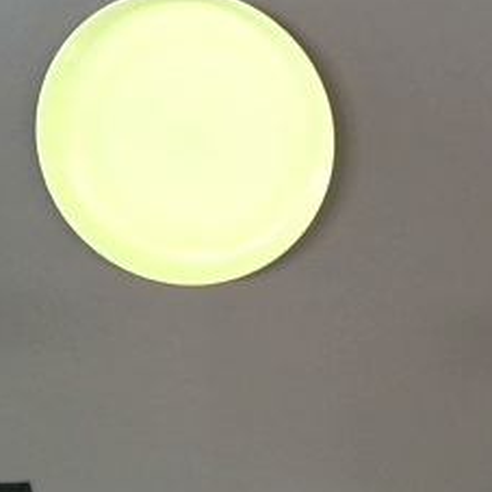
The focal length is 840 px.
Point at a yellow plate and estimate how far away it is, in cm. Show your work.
Position in the image: (183, 109)
Edges: (37, 135), (332, 135)
Size in pixels = 332 - 37 = 295 px
Real size ~ 18.4 cm
Depth = focal length * real size / size in pixels = 840 * 18.4 / 295 = 52.4 cm
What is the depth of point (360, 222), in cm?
54.2
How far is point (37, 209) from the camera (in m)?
0.55
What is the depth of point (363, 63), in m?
0.52
